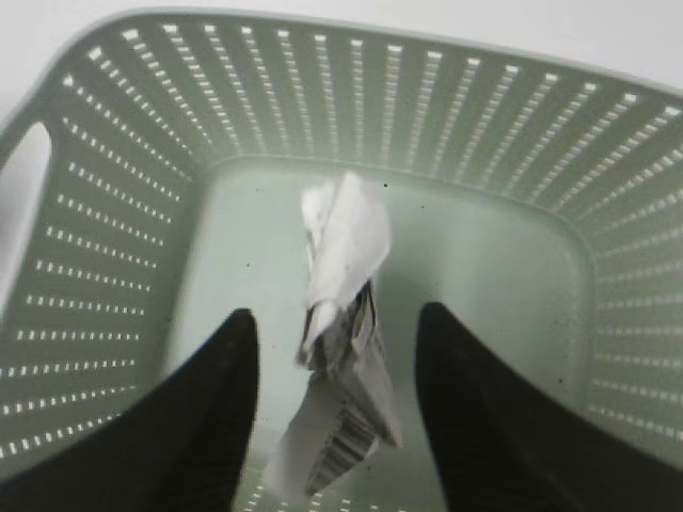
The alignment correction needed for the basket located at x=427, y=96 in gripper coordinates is 2.9 cm right and 4.5 cm up.
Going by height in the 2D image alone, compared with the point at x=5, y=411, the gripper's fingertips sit higher.
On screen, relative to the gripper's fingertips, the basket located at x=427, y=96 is higher.
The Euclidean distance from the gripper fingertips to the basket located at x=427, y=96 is 8.6 cm.
